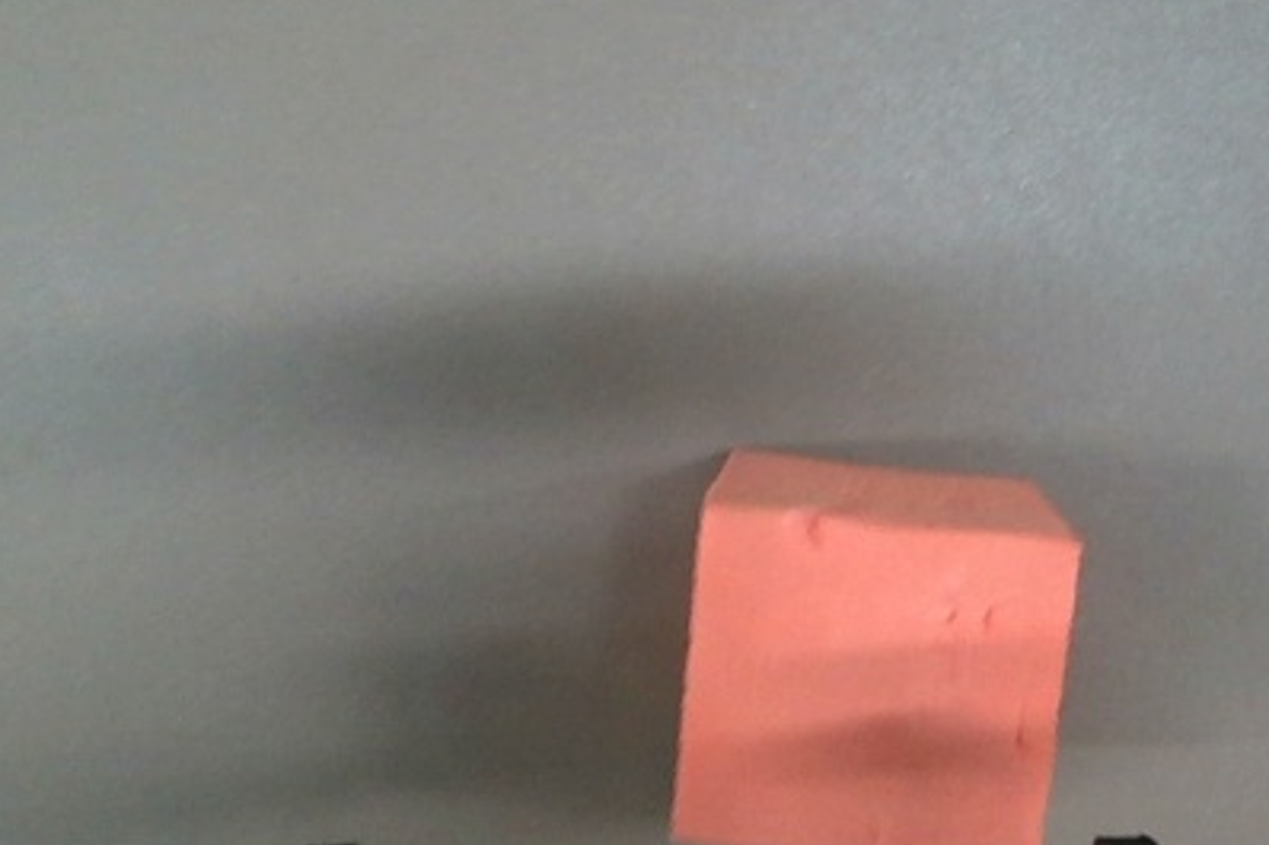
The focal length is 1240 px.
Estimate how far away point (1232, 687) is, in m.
0.261
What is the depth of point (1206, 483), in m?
0.255
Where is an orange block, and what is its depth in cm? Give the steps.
Position in the image: (881, 607)
Opposite edges: (694, 644), (1061, 685)
Apparent span = √((1061 − 694)² + (685 − 644)²) = 369 px
Actual span ≈ 6.1 cm
Distance from the camera = focal length × actual span / apparent span = 1240 × 6.1 / 369 = 20.5 cm
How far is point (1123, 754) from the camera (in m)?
0.264
